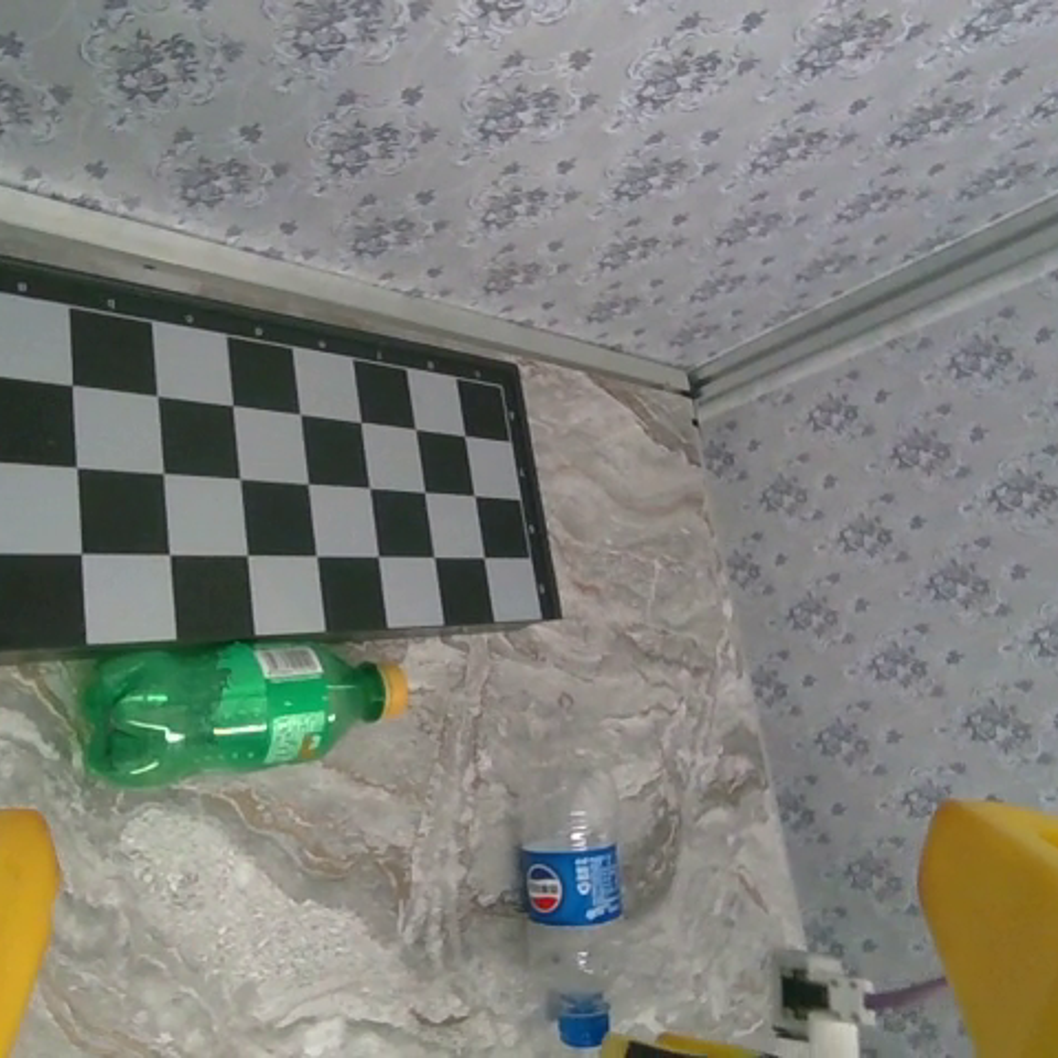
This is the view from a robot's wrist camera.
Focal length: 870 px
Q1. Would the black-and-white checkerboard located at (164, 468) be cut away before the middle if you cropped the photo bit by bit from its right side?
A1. no

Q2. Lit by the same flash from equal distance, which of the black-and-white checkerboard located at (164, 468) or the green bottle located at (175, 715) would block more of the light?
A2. the black-and-white checkerboard

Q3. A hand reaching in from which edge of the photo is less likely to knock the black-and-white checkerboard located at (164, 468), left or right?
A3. right

